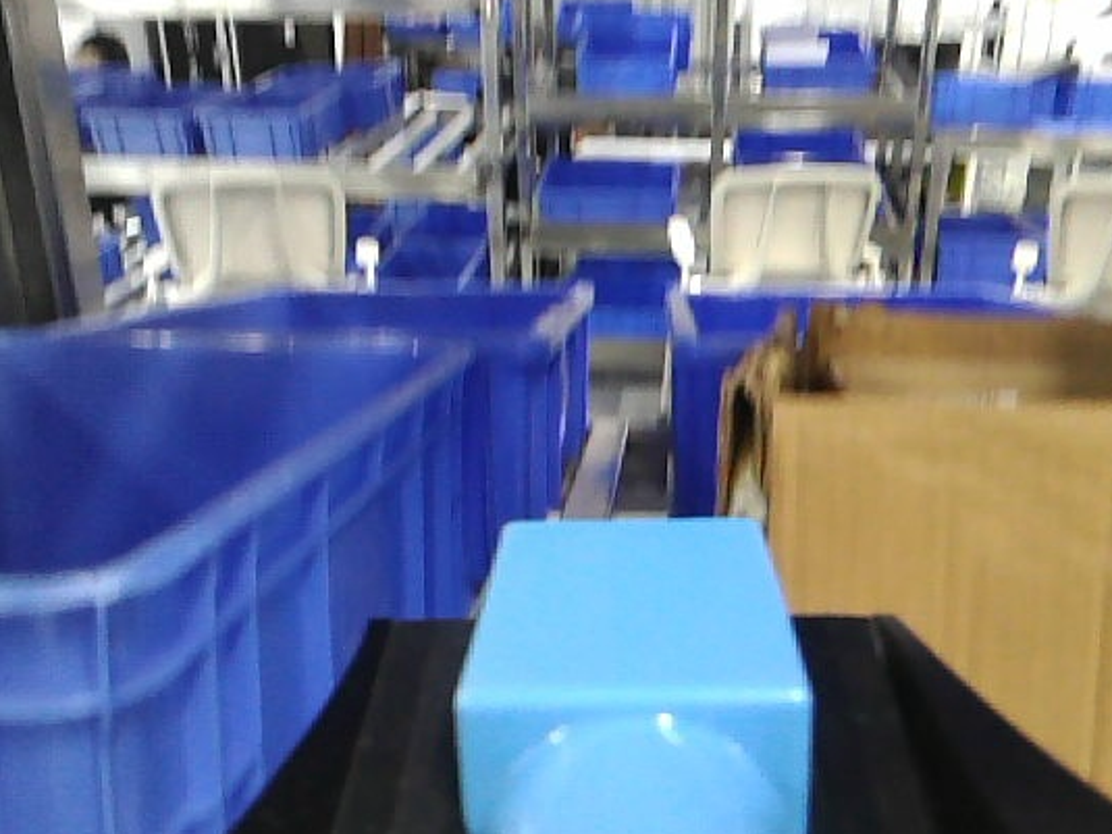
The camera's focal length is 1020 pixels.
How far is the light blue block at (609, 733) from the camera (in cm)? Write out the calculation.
True size ≈ 2.9 cm
Edge pixels: (458, 733), (809, 733)
Size in pixels = 809 - 458 = 351 px
Distance from the camera = focal length · true size / size in pixels = 1020 · 2.9 / 351 = 8.4 cm
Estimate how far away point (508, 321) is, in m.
1.046
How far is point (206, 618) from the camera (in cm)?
26.1
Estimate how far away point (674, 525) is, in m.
0.112
